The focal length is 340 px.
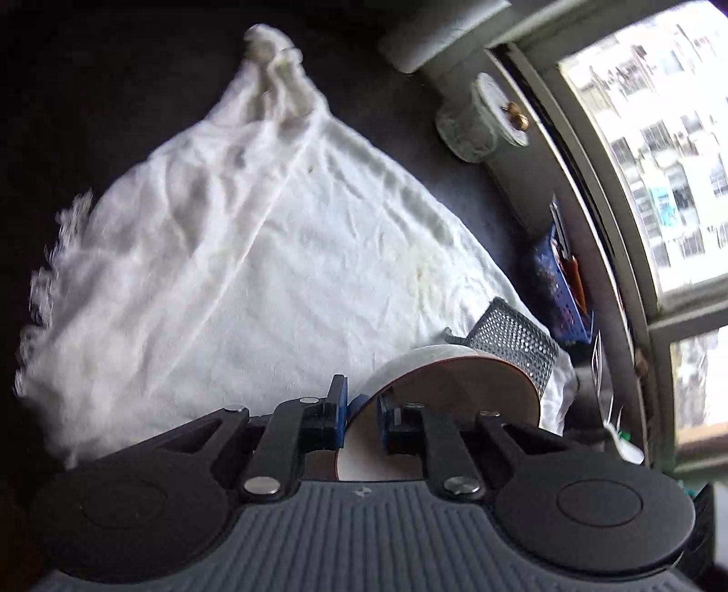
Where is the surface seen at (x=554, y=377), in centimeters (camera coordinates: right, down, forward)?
(25.4, 9.8, 39.1)

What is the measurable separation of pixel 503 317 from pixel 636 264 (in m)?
0.47

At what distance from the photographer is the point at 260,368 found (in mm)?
171

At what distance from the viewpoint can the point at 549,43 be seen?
1.124 ft

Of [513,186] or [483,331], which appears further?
[513,186]

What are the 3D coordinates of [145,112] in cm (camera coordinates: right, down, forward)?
(-13.3, -11.7, 15.4)

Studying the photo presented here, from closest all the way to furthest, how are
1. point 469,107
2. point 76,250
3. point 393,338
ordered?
point 76,250 → point 393,338 → point 469,107

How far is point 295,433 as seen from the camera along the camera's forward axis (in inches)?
3.17

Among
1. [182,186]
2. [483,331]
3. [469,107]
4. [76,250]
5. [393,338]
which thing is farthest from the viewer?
[469,107]

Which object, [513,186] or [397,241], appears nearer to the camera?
[397,241]

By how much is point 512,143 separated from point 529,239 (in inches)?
6.71

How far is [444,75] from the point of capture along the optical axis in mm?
391

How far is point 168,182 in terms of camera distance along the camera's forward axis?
0.15 meters

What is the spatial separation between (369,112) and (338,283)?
0.625ft

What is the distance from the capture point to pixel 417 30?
0.31 m

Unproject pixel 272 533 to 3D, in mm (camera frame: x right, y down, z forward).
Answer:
(-15, 39, 46)

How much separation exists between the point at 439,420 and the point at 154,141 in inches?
8.01

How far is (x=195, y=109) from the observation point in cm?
17.6

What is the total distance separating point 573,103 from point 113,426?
0.63m

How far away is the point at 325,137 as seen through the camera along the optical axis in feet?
0.79

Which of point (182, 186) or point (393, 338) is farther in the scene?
point (393, 338)

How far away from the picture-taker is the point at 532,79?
1.208ft

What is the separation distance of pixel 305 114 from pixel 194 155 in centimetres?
9.0
